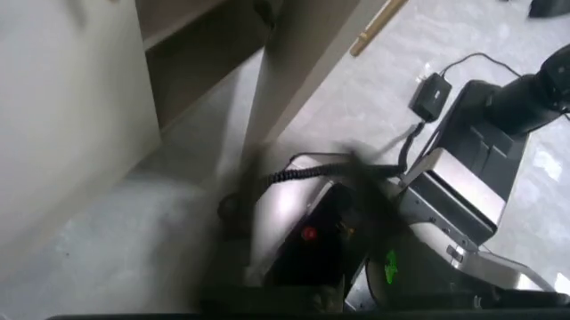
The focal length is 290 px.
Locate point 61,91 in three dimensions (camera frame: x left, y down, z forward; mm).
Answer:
(236, -77, 306)

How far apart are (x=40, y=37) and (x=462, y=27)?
1.573m

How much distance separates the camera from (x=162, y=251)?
0.667 meters

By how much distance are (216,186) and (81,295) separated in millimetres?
361

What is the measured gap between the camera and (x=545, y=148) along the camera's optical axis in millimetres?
1121

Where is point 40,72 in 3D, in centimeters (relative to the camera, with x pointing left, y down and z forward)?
(22.3, -8.3, 26.4)

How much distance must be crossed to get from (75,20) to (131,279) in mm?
554

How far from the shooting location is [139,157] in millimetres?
670

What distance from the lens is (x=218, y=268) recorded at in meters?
0.708

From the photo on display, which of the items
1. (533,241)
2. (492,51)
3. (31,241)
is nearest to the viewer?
(31,241)

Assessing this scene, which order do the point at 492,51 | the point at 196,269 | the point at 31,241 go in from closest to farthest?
1. the point at 31,241
2. the point at 196,269
3. the point at 492,51

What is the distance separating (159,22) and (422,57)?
1077 millimetres

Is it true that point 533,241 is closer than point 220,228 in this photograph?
No

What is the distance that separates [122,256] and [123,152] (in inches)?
9.39

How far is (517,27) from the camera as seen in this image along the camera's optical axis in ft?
4.920

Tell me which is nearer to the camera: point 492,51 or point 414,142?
point 414,142

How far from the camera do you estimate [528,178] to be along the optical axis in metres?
1.045

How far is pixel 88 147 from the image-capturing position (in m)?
0.444

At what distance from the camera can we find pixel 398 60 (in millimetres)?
1108

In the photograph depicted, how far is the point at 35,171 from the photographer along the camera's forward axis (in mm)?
373

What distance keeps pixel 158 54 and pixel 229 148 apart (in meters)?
0.286

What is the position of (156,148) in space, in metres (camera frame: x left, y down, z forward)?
(0.316, -0.036, 0.720)

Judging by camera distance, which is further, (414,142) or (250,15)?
(414,142)
